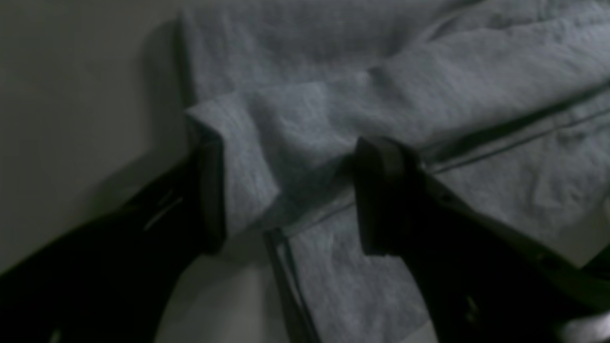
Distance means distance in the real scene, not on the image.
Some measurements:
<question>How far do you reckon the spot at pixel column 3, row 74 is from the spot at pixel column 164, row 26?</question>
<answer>2.8 inches.</answer>
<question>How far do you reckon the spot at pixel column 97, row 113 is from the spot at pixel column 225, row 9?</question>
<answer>3.1 inches.</answer>
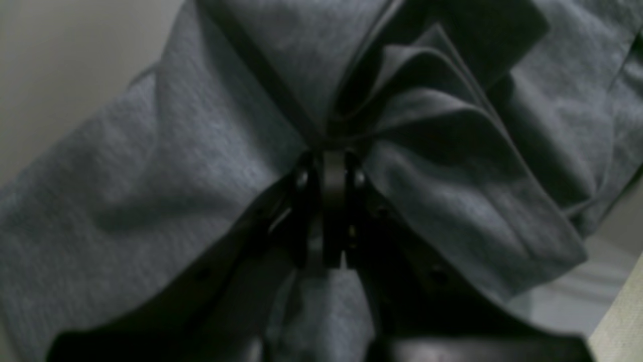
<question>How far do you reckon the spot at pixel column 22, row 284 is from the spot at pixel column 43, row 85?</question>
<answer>4.1 inches.</answer>
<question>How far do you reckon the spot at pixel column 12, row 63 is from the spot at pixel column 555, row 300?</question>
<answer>12.8 inches.</answer>
